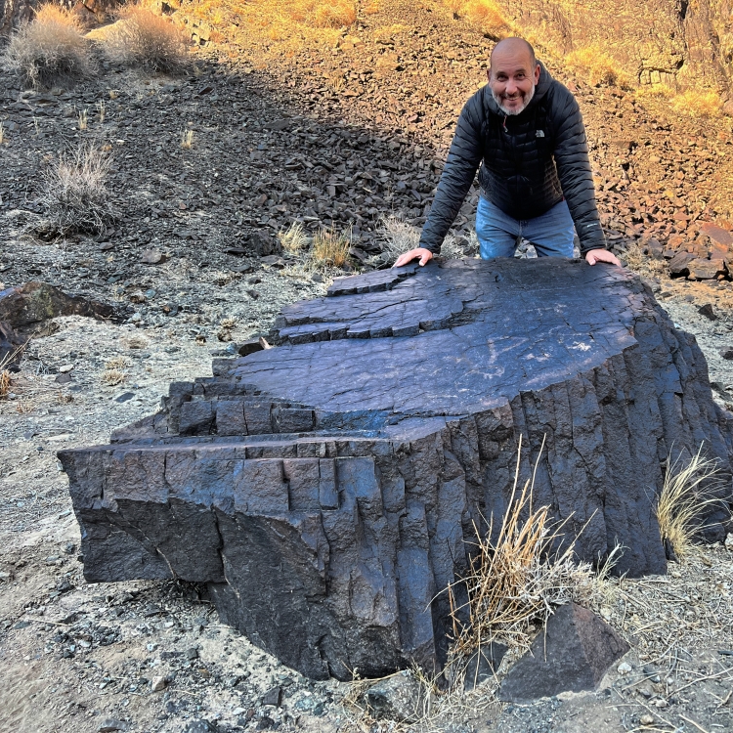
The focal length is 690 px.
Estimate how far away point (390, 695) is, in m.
2.115
